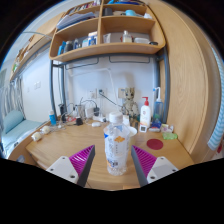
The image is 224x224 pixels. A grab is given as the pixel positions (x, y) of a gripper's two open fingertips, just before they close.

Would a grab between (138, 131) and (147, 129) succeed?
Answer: No

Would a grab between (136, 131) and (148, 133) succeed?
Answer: No

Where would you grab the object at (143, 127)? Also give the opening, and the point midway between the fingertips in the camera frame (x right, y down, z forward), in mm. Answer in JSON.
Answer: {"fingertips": [[136, 128], [149, 131]], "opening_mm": 82, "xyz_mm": [179, 109, 482]}

